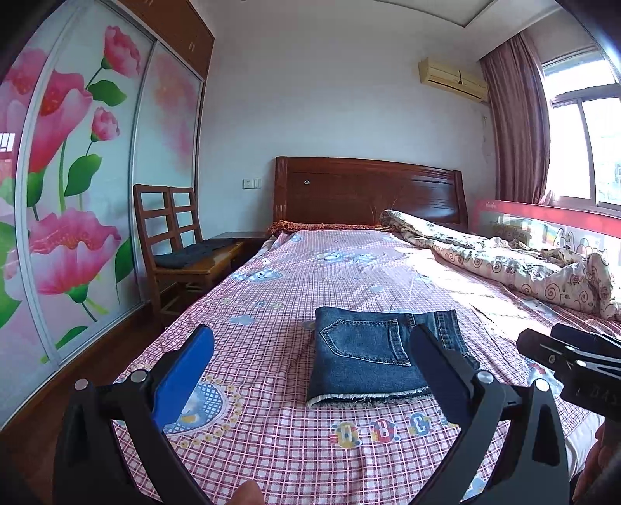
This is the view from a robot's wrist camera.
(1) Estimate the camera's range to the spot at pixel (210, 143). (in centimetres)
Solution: The camera is 189 cm from the spot at pixel (210, 143).
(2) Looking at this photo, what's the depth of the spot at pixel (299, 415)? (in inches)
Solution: 10 in.
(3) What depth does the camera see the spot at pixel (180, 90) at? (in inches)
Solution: It's about 54 in away.
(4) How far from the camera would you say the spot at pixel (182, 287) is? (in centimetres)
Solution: The depth is 133 cm.
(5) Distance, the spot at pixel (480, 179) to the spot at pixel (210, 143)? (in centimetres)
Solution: It comes to 270 cm.
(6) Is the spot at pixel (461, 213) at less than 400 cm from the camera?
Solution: yes
